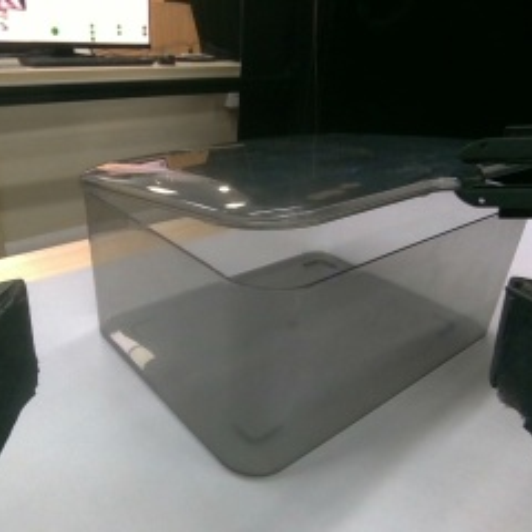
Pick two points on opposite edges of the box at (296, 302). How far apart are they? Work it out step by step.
True size ≈ 25.1 cm
Opposite edges: (100, 327), (505, 276)
Apparent size = √((505 - 100)² + (327 - 276)²) = 408 px
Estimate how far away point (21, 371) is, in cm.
8.6
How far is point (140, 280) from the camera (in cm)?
24.1
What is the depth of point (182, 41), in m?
2.005
